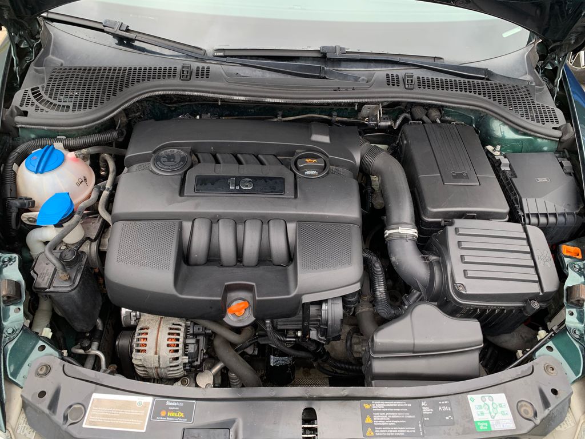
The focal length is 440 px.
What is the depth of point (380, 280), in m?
0.99
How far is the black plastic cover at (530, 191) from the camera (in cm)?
114.0
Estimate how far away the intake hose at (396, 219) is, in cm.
101.0
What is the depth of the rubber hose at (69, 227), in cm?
97.3
